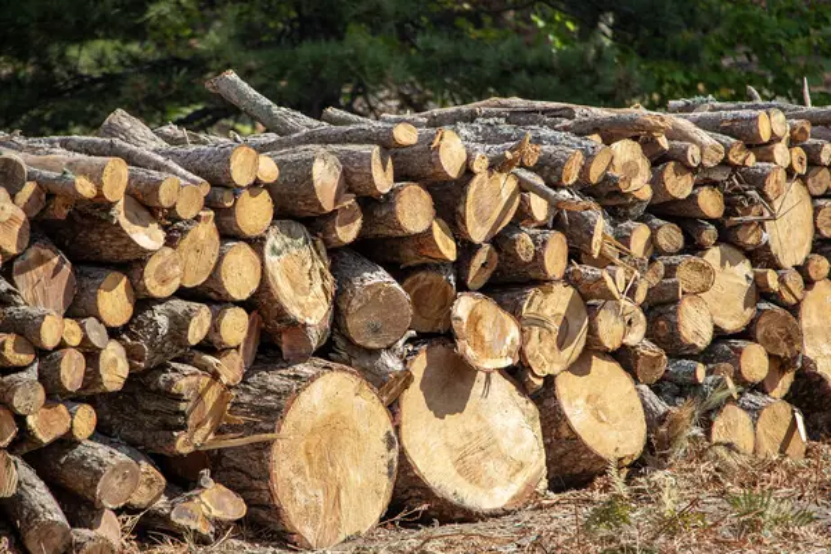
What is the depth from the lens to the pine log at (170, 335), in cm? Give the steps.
Edges: (124, 347), (209, 309)
Actual size across the view ≈ 31.5 cm
Apparent size = √((209 - 124)² + (347 - 309)²) = 93 px
Focal length ≈ 2500 px
Depth = focal length × actual size / apparent size = 2500 × 31.5 / 93 = 846.8 cm
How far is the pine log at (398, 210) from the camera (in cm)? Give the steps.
Edges: (361, 210), (435, 210)
Actual size across the view ≈ 27.9 cm
Apparent size = 435 - 361 = 74 px
Depth = focal length × actual size / apparent size = 2500 × 27.9 / 74 = 942.6 cm
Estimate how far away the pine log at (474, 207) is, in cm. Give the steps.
Edges: (429, 190), (519, 190)
Actual size across the view ≈ 36.1 cm
Apparent size = 519 - 429 = 90 px
Depth = focal length × actual size / apparent size = 2500 × 36.1 / 90 = 1002.8 cm
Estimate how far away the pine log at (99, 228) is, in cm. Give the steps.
Edges: (55, 242), (156, 219)
Actual size across the view ≈ 33.7 cm
Apparent size = √((156 - 55)² + (242 - 219)²) = 104 px
Depth = focal length × actual size / apparent size = 2500 × 33.7 / 104 = 810.1 cm
